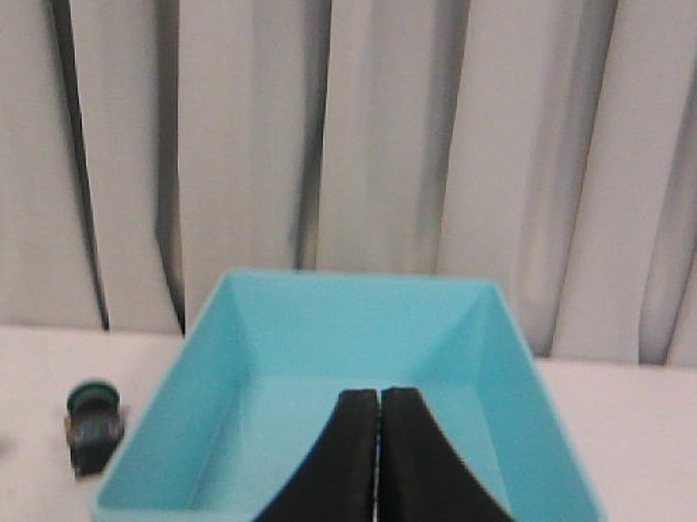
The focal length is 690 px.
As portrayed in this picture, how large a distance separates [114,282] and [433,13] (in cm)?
39.3

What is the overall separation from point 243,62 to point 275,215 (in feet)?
0.454

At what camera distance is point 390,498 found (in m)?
0.088

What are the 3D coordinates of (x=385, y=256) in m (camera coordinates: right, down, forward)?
(0.036, -0.005, 0.668)

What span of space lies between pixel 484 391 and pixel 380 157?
0.227 meters

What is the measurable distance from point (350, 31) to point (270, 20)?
0.222 feet

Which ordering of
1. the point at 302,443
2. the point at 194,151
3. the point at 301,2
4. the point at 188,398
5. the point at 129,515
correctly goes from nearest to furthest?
the point at 129,515, the point at 188,398, the point at 302,443, the point at 301,2, the point at 194,151

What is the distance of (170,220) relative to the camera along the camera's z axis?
2.259 feet

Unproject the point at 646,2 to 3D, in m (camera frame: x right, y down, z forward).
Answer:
(0.236, -0.204, 0.547)

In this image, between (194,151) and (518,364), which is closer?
(518,364)

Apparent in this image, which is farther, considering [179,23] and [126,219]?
[126,219]

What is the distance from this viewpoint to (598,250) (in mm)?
638

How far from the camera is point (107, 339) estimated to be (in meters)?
0.687

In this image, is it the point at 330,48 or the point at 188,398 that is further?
the point at 330,48

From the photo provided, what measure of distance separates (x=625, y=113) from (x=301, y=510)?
0.582 meters

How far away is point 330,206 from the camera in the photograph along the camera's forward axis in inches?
25.13

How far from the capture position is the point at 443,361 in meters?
0.625

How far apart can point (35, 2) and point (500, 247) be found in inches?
17.65

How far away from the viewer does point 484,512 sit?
0.248 ft

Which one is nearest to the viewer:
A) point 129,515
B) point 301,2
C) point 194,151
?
point 129,515

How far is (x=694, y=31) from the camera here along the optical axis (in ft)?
1.816

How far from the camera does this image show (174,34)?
62.1 cm

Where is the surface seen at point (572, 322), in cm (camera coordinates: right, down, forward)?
(22.0, 6.0, 67.6)
